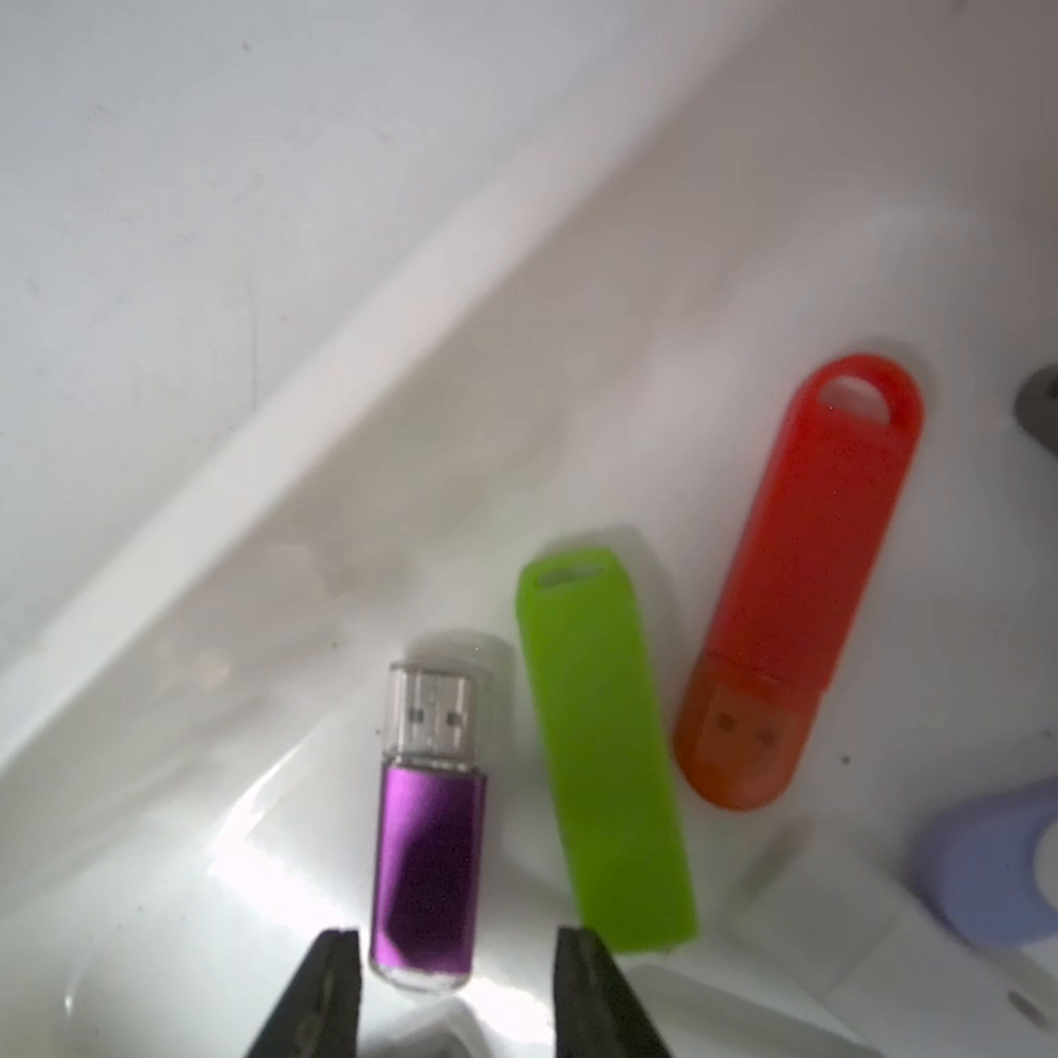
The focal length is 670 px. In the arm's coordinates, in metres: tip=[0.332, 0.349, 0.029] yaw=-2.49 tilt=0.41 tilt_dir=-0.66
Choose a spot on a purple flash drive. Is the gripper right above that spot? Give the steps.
Purple flash drive: at (421, 881)
Going straight down, the gripper lands at: (451, 921)
Error right in the picture ≈ -0.005 m
Error up in the picture ≈ 0.006 m
Picture right, in the arm's axes = (cos(yaw), sin(yaw)) = (cos(-2.49), sin(-2.49)) = (-0.795, -0.606)
Picture up, in the arm's axes = (-sin(yaw), cos(yaw)) = (0.606, -0.795)
Move = error right · picture right + error up · picture up = -0.005 · (-0.795, -0.606) + 0.006 · (0.606, -0.795) = (0.008, -0.002) m
Goal = tip + move = (0.332, 0.349) + (0.008, -0.002) = (0.340, 0.347) m
Distance to move = √(0.008² + (-0.002)²) = 0.008 m
Lined up (within 0.02 m)? 0.008 < 0.02, so yes
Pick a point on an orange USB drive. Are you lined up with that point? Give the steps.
Orange USB drive: at (849, 437)
Going straight down, the gripper lands at: (451, 921)
Error right in the picture ≈ 0.055 m
Error up in the picture ≈ 0.071 m
Picture right, in the arm's axes = (cos(yaw), sin(yaw)) = (cos(-2.49), sin(-2.49)) = (-0.795, -0.606)
Picture up, in the arm's axes = (-sin(yaw), cos(yaw)) = (0.606, -0.795)
Move = error right · picture right + error up · picture up = 0.055 · (-0.795, -0.606) + 0.071 · (0.606, -0.795) = (-0.001, -0.090) m
Goal = tip + move = (0.332, 0.349) + (-0.001, -0.090) = (0.331, 0.259) m
Distance to move = √((-0.001)² + (-0.090)²) = 0.090 m
Lined up (within 0.02 m)? 0.090 ≥ 0.02, so no
